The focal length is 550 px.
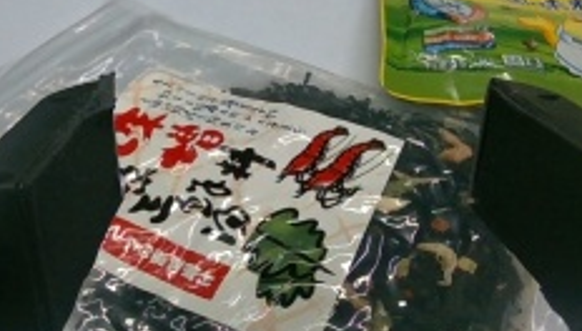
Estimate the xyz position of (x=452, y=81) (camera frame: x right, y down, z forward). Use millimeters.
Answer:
(73, -38, 249)

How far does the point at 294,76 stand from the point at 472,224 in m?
0.12

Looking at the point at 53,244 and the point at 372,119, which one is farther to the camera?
the point at 372,119

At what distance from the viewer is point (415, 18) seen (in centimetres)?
28.3

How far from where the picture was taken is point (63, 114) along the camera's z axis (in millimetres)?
91

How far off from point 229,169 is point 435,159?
80mm

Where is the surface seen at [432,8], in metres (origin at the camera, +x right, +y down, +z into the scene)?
(0.075, -0.083, 0.288)

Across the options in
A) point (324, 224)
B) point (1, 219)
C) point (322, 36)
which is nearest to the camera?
point (1, 219)

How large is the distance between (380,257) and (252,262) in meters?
0.04

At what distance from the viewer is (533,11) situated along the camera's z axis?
0.30 meters

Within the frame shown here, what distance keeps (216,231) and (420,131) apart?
0.10 meters

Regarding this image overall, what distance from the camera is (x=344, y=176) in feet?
0.67

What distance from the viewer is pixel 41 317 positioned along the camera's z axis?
0.254ft

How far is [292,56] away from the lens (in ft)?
0.95

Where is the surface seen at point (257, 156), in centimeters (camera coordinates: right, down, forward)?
(-1.3, -0.4, 20.9)

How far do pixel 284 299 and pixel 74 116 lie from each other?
0.319ft

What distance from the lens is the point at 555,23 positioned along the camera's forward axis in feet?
0.94

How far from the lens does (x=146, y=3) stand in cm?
31.6

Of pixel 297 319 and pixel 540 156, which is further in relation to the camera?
pixel 297 319

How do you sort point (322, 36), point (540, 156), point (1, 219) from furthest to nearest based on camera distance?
point (322, 36)
point (540, 156)
point (1, 219)

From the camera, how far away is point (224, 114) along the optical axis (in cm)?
22.9

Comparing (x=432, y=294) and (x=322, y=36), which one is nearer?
(x=432, y=294)

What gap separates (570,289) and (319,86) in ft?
0.58
